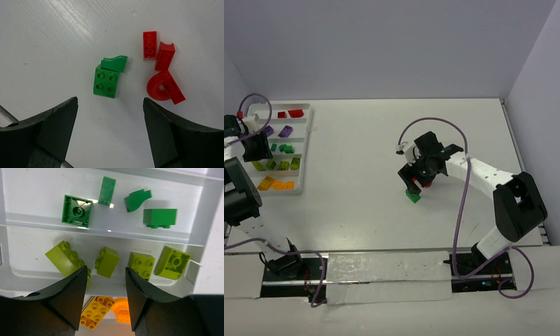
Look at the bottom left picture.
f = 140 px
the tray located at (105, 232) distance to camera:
19.3 centimetres
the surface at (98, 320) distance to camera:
21.6 centimetres
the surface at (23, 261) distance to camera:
19.4 centimetres
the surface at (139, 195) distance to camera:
16.9 centimetres
